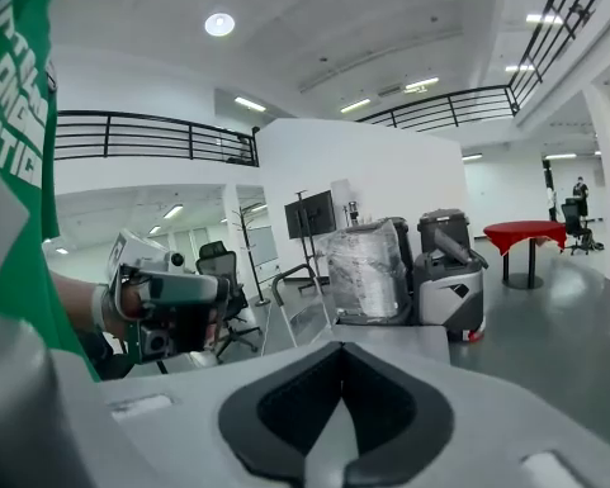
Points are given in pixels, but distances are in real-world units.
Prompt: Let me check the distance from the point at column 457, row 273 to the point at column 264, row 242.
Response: 3.989 metres.

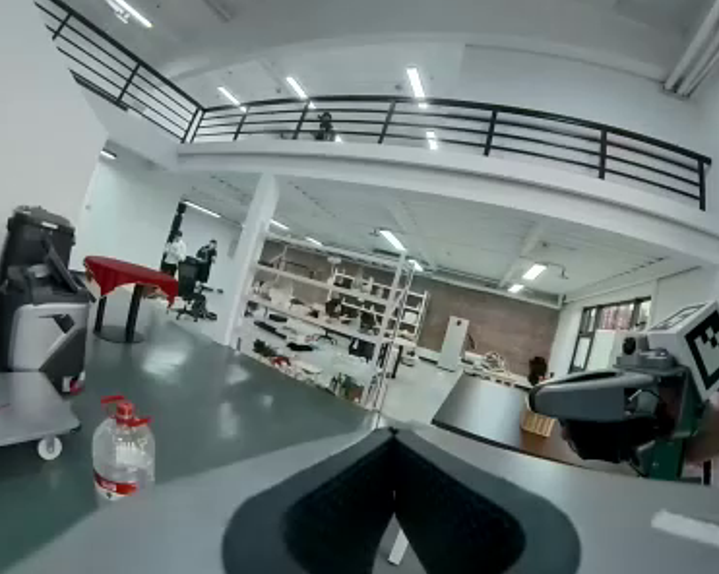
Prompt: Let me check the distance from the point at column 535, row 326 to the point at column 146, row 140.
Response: 9.022 metres.

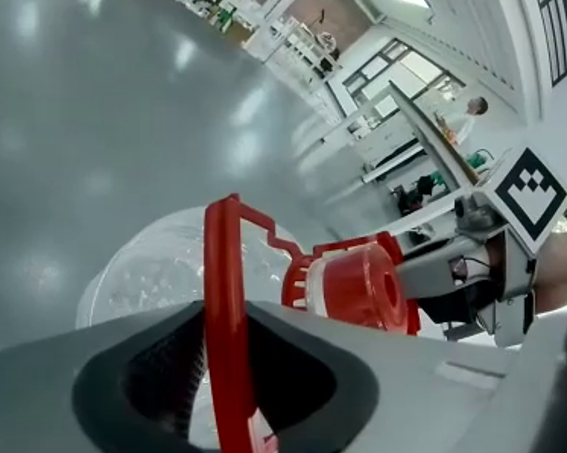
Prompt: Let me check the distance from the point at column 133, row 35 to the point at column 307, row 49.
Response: 5.918 metres.

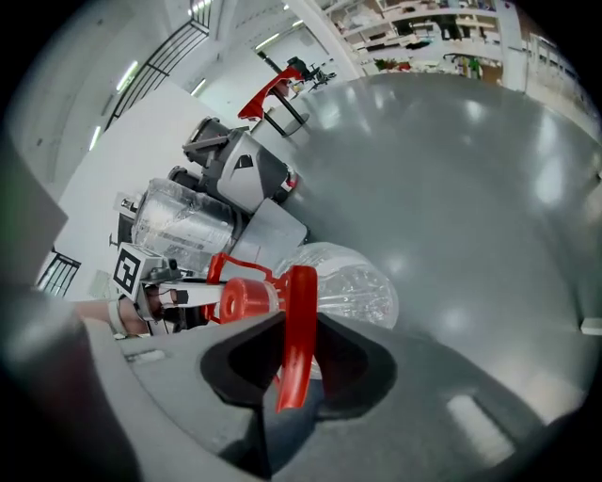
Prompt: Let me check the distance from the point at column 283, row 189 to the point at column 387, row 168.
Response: 0.830 metres.

